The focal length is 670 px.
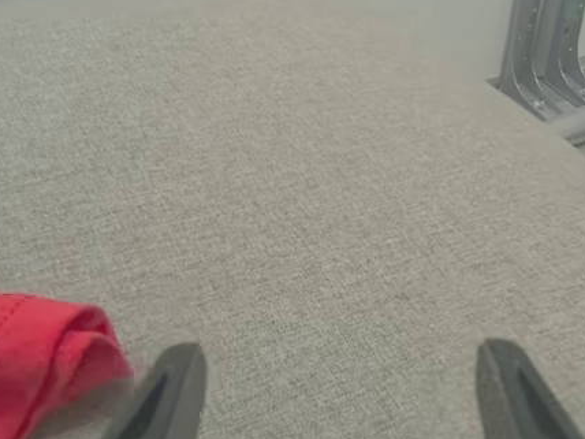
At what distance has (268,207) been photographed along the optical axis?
0.23 meters

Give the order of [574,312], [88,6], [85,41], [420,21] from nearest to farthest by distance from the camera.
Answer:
[574,312] → [85,41] → [88,6] → [420,21]

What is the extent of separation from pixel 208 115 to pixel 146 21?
10.6 centimetres

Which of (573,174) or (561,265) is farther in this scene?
(573,174)

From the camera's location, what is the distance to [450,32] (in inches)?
33.32

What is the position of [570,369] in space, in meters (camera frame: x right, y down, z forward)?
(0.076, 0.041, 0.179)

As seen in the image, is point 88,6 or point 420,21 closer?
point 88,6

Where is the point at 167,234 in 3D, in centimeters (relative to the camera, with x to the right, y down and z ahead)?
(-4.0, 0.5, 21.6)

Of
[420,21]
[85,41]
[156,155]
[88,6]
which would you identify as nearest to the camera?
[156,155]

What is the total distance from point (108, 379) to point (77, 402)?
0.01m

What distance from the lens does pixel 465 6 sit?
835mm

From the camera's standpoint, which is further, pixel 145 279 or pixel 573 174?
pixel 573 174

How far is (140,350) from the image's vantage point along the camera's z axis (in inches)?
7.04

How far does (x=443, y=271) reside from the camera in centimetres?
20.8

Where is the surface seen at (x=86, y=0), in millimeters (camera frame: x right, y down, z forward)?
(-110, -115, 384)

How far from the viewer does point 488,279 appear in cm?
20.6

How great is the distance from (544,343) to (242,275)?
9.0 centimetres

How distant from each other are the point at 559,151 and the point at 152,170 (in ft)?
0.55

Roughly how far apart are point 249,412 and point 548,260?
112 mm

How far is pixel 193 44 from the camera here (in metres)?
0.33

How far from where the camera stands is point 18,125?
0.874 ft

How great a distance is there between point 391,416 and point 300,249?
0.216 ft

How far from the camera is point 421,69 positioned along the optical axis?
0.33 meters
